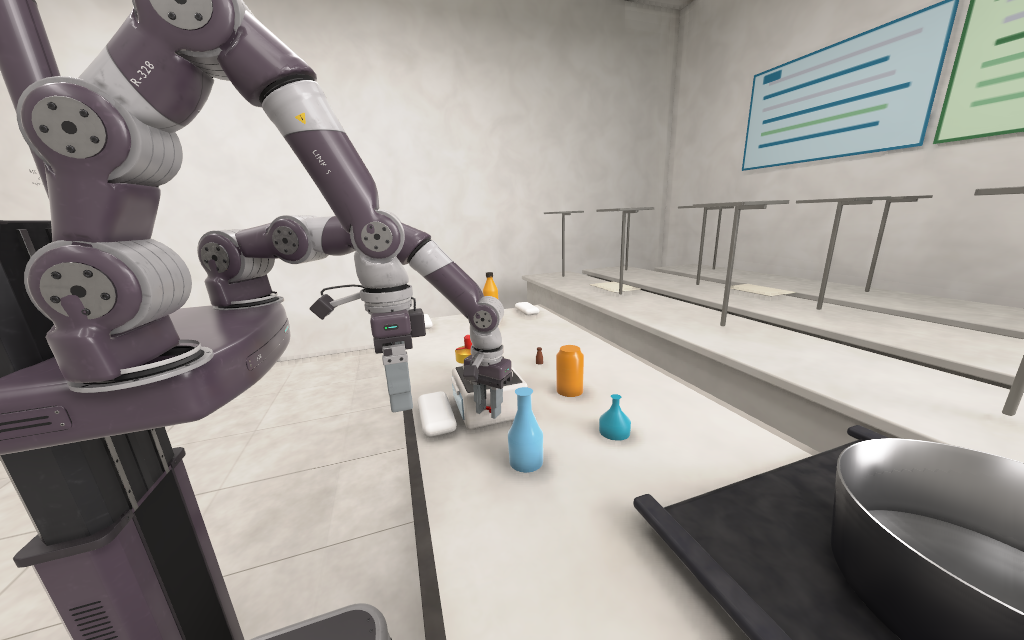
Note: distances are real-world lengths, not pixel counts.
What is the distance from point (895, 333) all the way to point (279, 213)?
4.438m

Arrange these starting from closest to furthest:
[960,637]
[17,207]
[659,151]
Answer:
[960,637]
[17,207]
[659,151]

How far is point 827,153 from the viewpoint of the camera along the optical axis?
9.672 feet

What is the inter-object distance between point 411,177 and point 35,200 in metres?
2.901

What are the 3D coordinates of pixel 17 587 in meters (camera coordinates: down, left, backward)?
(1.071, 1.980, -1.436)

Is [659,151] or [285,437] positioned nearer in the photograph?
[285,437]

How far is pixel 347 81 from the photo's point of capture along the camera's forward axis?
3.287m

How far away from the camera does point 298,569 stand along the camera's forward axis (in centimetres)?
146.3

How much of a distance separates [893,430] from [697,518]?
891 mm

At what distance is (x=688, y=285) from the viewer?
2863 mm

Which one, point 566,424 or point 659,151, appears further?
point 659,151

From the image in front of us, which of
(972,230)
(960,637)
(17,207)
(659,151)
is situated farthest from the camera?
(659,151)

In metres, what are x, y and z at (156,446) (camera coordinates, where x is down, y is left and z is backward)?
(0.240, 0.674, -0.680)

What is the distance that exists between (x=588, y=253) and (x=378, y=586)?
12.982 feet

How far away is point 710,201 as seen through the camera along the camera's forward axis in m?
4.078

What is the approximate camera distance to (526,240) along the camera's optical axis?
4.229 m

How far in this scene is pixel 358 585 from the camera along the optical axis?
54.67 inches

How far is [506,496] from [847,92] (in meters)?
3.953

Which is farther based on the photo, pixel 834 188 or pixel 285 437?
pixel 834 188

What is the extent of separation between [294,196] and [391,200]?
0.867 metres

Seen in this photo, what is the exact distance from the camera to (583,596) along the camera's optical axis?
1.565ft

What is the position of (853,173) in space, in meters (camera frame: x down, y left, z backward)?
(-1.152, -2.684, -2.819)

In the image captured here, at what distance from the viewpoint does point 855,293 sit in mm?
2398
